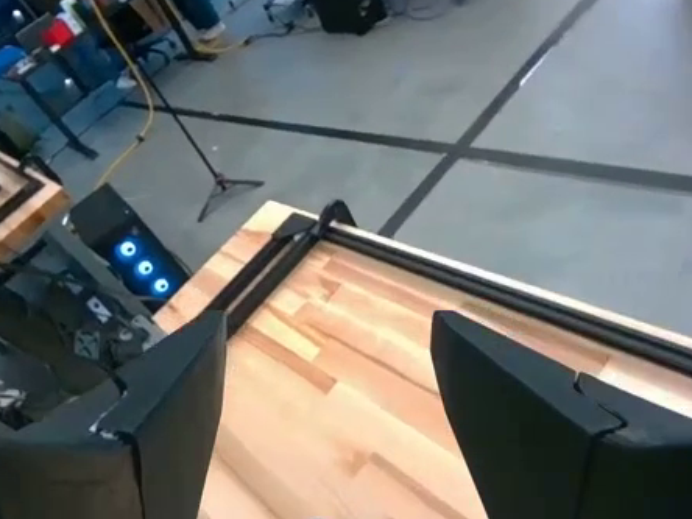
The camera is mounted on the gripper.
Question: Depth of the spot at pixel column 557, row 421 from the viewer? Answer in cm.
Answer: 6.9 centimetres

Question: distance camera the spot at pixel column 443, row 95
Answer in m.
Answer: 2.707 metres

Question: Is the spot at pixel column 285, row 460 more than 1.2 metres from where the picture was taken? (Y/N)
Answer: N

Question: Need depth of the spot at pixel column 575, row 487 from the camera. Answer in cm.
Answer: 6.7 centimetres

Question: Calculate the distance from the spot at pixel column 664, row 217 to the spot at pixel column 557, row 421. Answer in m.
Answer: 1.944 metres

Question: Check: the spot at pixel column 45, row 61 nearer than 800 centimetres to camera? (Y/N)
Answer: Y

